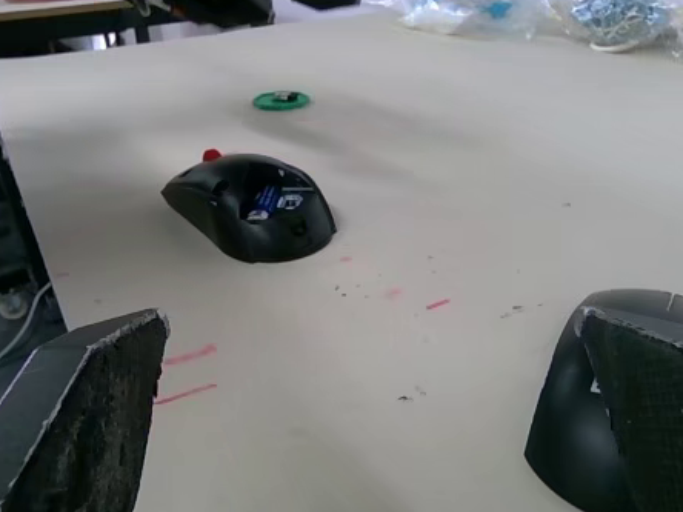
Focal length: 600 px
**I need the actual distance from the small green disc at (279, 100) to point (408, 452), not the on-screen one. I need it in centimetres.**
40.3

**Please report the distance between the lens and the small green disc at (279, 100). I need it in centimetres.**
52.6

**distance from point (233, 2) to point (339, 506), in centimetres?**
28.1

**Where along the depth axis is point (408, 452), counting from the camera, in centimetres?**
18.0

